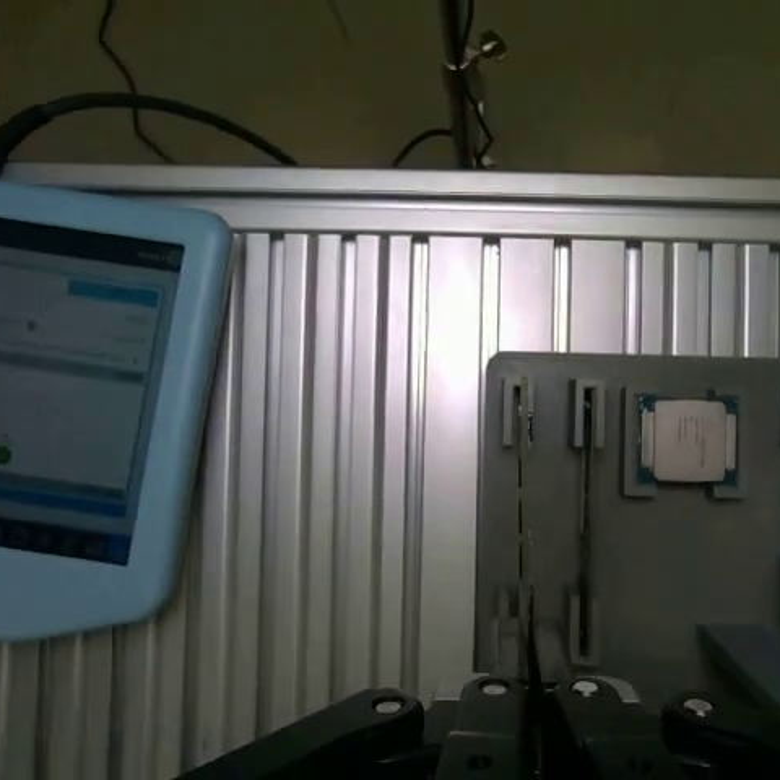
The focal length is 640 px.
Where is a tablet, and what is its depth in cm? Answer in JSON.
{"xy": [91, 296], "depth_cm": 32.5}
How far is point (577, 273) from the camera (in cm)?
35.6
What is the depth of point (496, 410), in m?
0.347
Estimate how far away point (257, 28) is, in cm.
124.0
